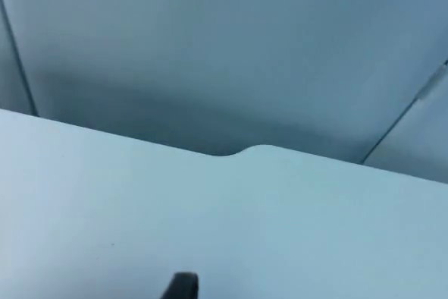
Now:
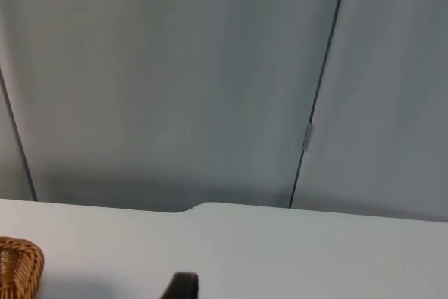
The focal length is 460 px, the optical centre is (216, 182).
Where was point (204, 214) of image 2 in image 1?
[258, 165]
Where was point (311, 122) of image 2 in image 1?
[447, 64]
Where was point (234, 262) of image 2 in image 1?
[295, 246]
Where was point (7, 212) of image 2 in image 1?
out of view
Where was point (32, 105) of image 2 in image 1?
out of view
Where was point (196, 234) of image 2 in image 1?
[247, 196]
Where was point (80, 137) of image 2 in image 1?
[96, 35]
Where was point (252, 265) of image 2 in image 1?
[318, 253]
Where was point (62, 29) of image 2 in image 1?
out of view
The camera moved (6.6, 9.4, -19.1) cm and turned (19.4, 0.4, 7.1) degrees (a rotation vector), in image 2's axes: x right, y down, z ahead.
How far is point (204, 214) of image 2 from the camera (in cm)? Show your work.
Match in image 1: (258, 165)
Lens distortion: small
Corrected for the turn = (258, 165) rotated by (-19.4, -0.4, -7.1) degrees = (264, 319)
Disparity in y = 319 − 214 = 105 px
Pixels from centre = 319 − 182 = 137 px
Depth = (focal length × move down − pixels from centre × move ahead) / disparity = (460 × 9.4 − 137 × (-19.1)) / 105 = (4324 − (-2616.7)) / 105 = 6940.7 / 105 = 66.1 cm
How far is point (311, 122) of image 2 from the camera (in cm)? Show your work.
Match in image 1: (447, 64)
Lens distortion: small
Corrected for the turn = (447, 64) rotated by (-19.4, -0.4, -7.1) degrees = (428, 196)
Disparity in x = 428 − 311 = 117 px
Pixels from centre = 428 − 216 = 212 px
Depth = (focal length × move right − pixels from centre × move ahead) / disparity = (460 × 6.6 − 212 × (-19.1)) / 117 = (3036 − (-4049.2)) / 117 = 7085.2 / 117 = 60.6 cm
